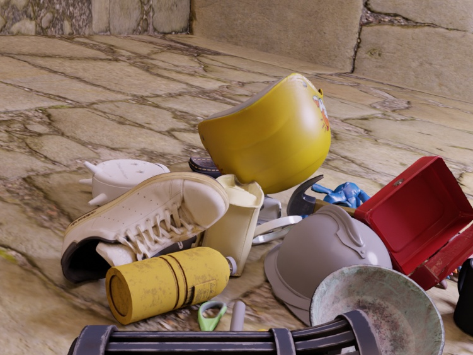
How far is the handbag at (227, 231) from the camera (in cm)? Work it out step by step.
Opposite edges: (256, 182), (231, 274)
Real span across the line of sight ≈ 13.7 cm
Apparent span = √((256 − 231)² + (274 − 182)²) = 95 px
Focal length ≈ 580 px
Distance from the camera = focal length × real span / apparent span = 580 × 13.7 / 95 = 83.6 cm
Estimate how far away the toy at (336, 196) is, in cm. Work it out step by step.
Opposite edges: (316, 200), (369, 198)
Real span across the line of sight ≈ 9.8 cm
Apparent span = √((369 − 316)² + (200 − 198)²) = 53 px
Distance from the camera = focal length × real span / apparent span = 580 × 9.8 / 53 = 107.2 cm
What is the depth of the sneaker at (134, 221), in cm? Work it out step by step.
Opposite edges: (61, 257), (227, 197)
Real span across the line of sight ≈ 22.7 cm
Apparent span = √((227 − 61)² + (257 − 197)²) = 177 px
Distance from the camera = focal length × real span / apparent span = 580 × 22.7 / 177 = 74.4 cm
